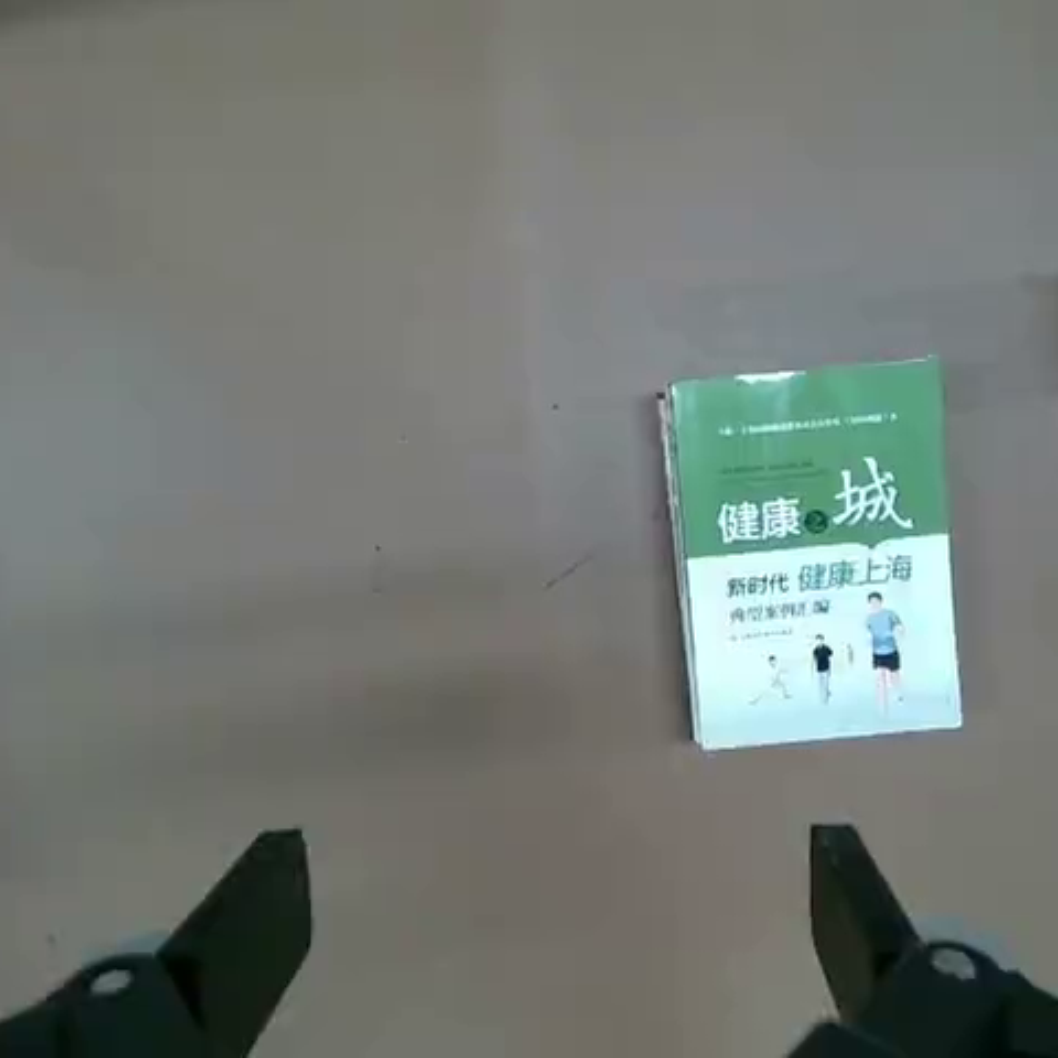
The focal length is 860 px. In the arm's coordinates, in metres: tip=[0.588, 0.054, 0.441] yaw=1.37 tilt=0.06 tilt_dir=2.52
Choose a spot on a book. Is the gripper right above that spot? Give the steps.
Book: pixel (810, 490)
Going straight down, the gripper lands at: (587, 574)
Offset right in the picture ≈ 0.142 m
Offset up in the picture ≈ 0.058 m
Picture right, in the arm's axes = (cos(yaw), sin(yaw)) = (cos(1.37), sin(1.37)) = (0.199, 0.980)
Picture up, in the arm's axes = (-sin(yaw), cos(yaw)) = (-0.980, 0.199)
Move = offset right × picture right + offset up × picture up = 0.142 × (0.199, 0.980) + 0.058 × (-0.980, 0.199) = (-0.029, 0.151) m
Goal = tip + move = (0.588, 0.054) + (-0.029, 0.151) = (0.559, 0.205) m
Length of the move = √((-0.029)² + 0.151²) = 0.154 m
Lined up (within 0.02 m)? 0.154 ≥ 0.02, so no
